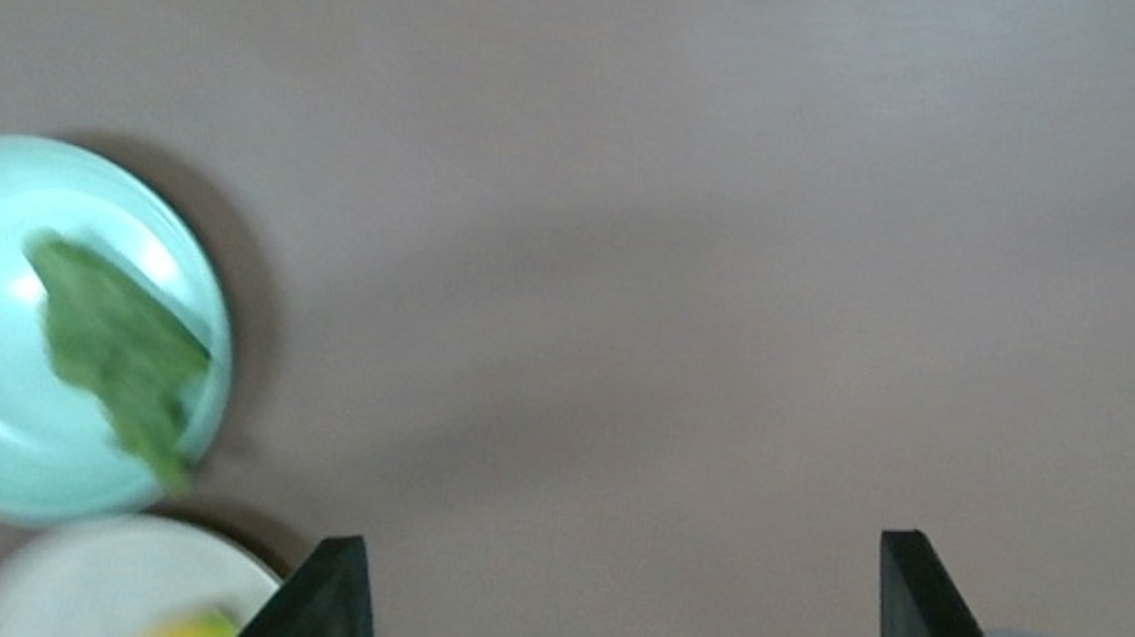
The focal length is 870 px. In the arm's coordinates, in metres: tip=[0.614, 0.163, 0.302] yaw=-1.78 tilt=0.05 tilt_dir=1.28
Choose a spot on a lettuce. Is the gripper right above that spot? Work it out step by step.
Lettuce: pixel (120, 346)
Where the gripper would land: (690, 277)
Error right in the image: about -0.298 m
Error up in the image: about -0.028 m
Image right, in the arm's axes = (cos(yaw), sin(yaw)) = (cos(-1.78), sin(-1.78)) = (-0.208, -0.978)
Image up, in the arm's axes = (-sin(yaw), cos(yaw)) = (0.978, -0.208)
Move = error right * image right + error up * image up = -0.298 * (-0.208, -0.978) + (-0.028) * (0.978, -0.208) = (0.035, 0.297) m
Target = tip + move = (0.614, 0.163) + (0.035, 0.297) = (0.649, 0.460) m
Length of the move = sqrt(0.035^2 + 0.297^2) = 0.299 m
Lined up (within 0.02 m)? 0.299 >= 0.02, so no
